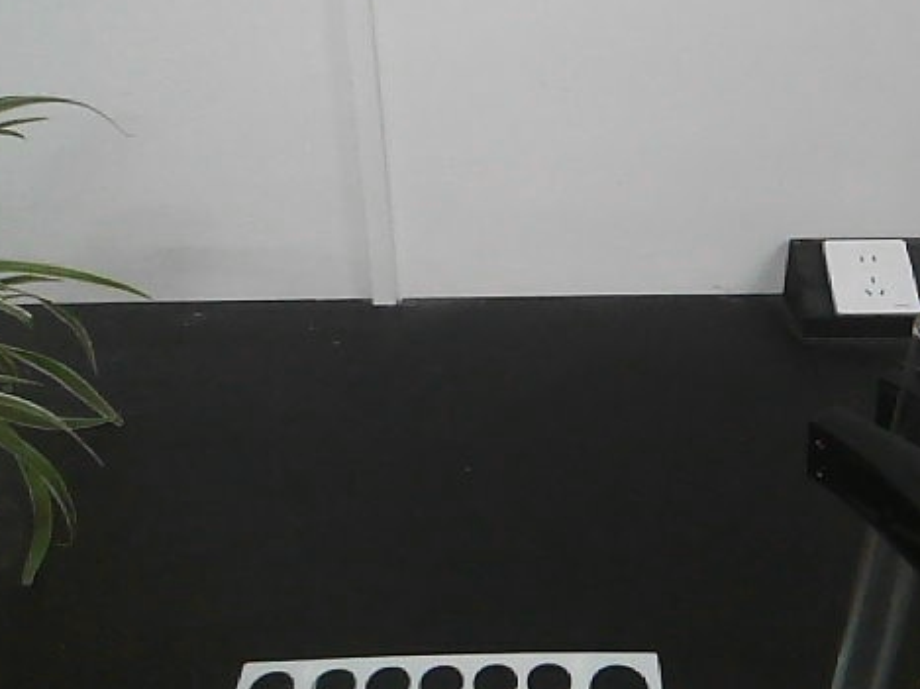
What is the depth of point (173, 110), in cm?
97.0
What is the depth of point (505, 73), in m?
0.952
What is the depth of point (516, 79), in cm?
95.3
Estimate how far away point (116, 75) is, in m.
0.951
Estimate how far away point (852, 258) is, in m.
0.996
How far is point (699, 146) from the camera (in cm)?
98.4
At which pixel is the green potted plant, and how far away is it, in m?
(8, 399), 0.655 m
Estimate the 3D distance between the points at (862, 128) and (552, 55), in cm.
32.4
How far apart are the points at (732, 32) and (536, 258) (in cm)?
31.1
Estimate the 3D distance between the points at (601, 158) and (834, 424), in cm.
72.1
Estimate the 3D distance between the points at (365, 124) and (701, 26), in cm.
34.2
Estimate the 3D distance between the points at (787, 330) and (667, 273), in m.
0.141
